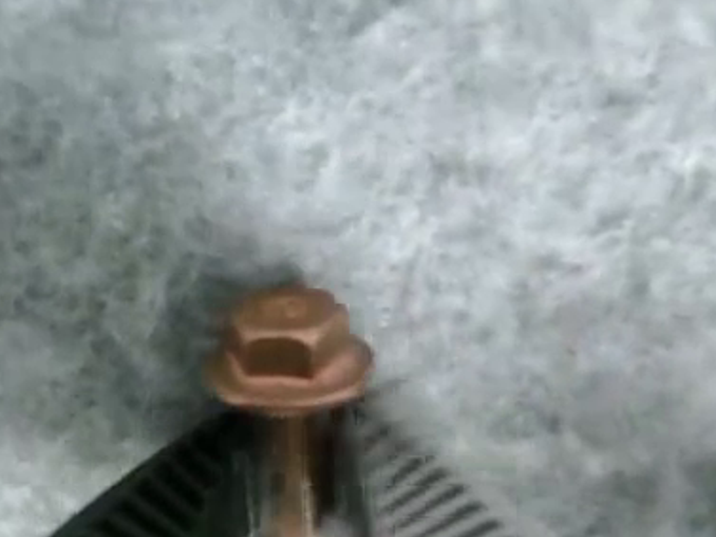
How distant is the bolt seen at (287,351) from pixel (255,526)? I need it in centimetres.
3.4 cm.
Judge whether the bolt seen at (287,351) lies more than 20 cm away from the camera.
No.
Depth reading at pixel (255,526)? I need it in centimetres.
12.2 cm.
